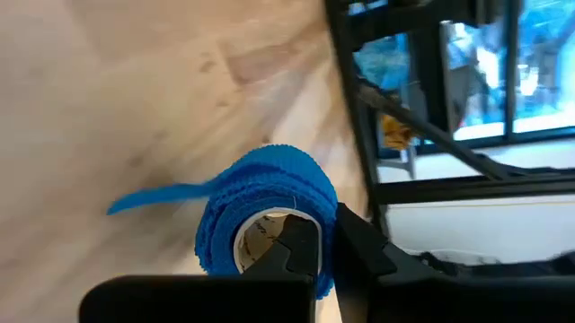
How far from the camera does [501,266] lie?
61.3 centimetres

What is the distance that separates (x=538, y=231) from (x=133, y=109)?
3.184 meters

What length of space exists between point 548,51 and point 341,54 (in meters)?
3.306

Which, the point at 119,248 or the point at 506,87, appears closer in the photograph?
the point at 119,248

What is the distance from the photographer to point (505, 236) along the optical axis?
2.521 metres

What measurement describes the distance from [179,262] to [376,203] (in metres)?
0.493

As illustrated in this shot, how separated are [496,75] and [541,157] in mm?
954

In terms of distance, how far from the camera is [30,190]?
88 millimetres

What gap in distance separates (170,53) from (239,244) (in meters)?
0.104

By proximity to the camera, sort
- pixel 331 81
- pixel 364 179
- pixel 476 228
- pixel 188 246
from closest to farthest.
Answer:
pixel 188 246, pixel 331 81, pixel 364 179, pixel 476 228

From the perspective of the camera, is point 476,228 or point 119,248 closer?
point 119,248

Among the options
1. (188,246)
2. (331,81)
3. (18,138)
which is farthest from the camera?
(331,81)

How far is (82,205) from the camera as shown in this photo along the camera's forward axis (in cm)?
10.1

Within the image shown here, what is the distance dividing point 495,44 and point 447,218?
173.0cm

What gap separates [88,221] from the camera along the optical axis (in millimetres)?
102

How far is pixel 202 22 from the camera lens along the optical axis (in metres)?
0.167

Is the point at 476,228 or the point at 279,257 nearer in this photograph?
the point at 279,257

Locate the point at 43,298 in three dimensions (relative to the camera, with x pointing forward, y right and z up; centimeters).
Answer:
(8.8, -7.6, -4.1)

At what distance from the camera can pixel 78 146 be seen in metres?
0.102

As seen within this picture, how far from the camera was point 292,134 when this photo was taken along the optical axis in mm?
270

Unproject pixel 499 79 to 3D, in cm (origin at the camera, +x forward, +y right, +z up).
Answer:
(285.8, 208.2, 84.6)

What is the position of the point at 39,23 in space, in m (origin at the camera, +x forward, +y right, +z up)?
(0.093, -0.081, 0.046)

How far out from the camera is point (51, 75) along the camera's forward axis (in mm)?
96
